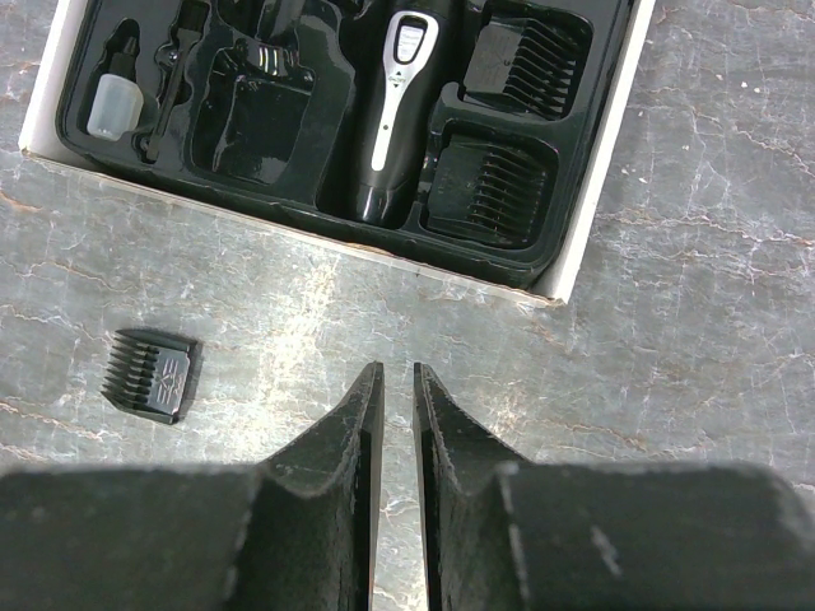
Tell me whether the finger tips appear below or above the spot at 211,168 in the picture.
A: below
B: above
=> A
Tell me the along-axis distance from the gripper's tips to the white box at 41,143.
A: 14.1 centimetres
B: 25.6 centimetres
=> A
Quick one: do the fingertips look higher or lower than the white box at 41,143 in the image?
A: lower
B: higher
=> A
